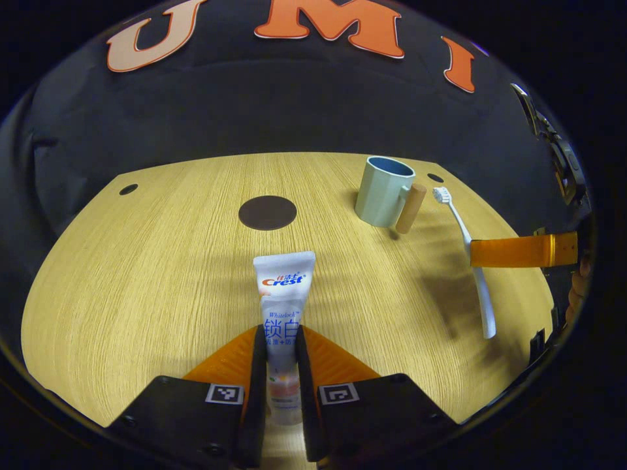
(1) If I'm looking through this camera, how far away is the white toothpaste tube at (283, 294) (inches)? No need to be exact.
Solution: Around 5 inches.
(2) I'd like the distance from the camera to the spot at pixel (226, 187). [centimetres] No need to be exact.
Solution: Around 39 centimetres.
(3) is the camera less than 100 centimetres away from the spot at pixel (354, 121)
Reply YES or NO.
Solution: YES.
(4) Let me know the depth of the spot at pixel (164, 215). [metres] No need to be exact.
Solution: Around 0.30 metres.
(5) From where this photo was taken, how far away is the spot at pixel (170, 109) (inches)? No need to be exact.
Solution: Around 14 inches.
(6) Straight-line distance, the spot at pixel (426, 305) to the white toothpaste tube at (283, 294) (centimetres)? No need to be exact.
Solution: Around 21 centimetres.
